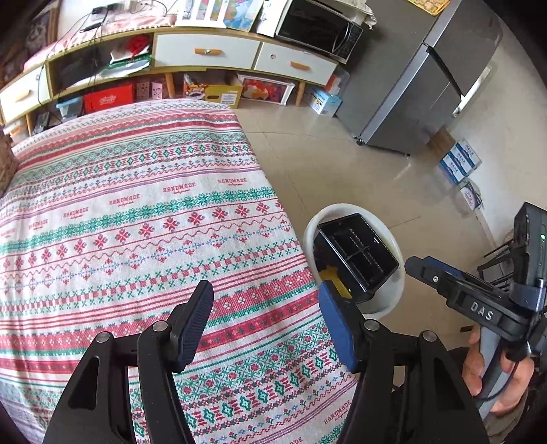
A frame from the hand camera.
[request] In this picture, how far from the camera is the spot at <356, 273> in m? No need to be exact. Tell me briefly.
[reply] Roughly 0.23 m from the viewpoint.
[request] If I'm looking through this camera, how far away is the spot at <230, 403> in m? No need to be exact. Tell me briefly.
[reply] Its depth is about 0.14 m.
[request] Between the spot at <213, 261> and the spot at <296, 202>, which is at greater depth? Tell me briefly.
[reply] Looks like the spot at <296, 202>.
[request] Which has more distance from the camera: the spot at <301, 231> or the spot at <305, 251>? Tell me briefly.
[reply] the spot at <301, 231>
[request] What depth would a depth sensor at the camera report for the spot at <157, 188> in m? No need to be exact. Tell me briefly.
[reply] 0.22 m from the camera.
